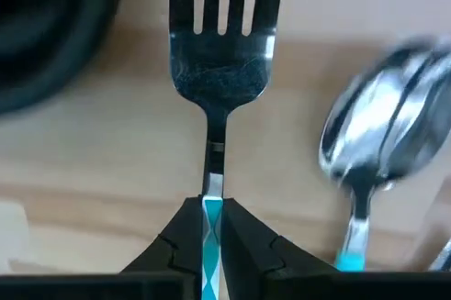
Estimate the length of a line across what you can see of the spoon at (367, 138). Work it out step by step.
Real span ≈ 3.5 cm
Edge pixels: (329, 114), (417, 170)
Span in the image = sqrt((417 - 329)^2 + (170 - 114)^2) = 104 px
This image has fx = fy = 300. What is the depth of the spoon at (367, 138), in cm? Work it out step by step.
Distance = focal length * real span / span in the image = 300 * 3.5 / 104 = 10.1 cm
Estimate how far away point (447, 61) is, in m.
0.088
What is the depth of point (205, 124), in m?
0.120
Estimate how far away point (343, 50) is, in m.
0.100
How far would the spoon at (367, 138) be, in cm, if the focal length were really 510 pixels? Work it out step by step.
Distance = focal length * real span / span in the image = 510 * 3.5 / 104 = 17.2 cm
